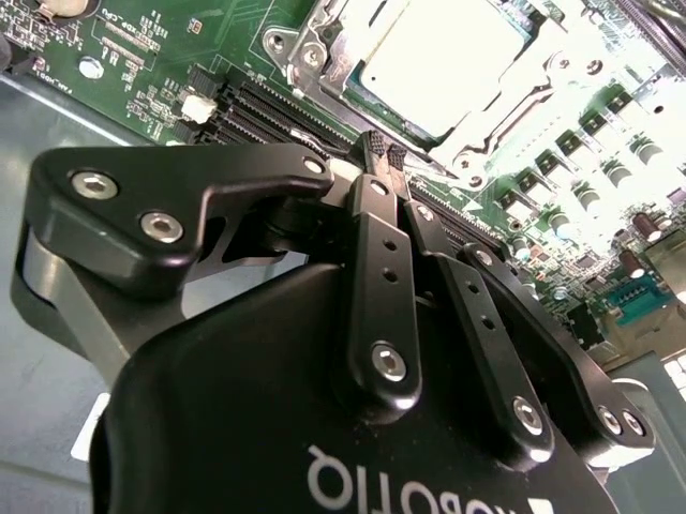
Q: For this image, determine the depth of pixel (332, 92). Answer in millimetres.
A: 150
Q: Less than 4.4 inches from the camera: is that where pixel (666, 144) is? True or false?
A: False.
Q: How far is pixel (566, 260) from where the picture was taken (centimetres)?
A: 20.2
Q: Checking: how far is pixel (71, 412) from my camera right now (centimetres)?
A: 10.1
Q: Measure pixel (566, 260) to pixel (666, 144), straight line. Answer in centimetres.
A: 6.3
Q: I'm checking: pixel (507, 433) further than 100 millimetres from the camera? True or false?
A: False.
